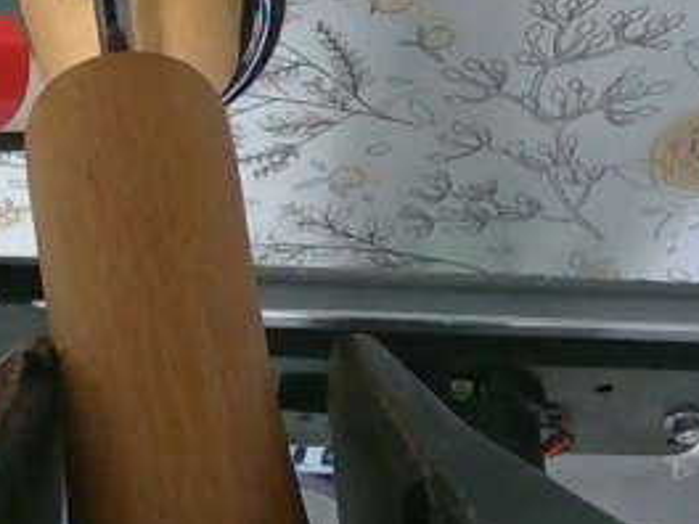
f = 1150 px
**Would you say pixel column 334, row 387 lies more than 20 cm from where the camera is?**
No

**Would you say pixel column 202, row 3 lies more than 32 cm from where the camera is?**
No

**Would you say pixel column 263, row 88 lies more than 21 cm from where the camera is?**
Yes

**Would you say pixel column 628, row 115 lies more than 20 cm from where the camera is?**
Yes

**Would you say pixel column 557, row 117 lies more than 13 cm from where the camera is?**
Yes

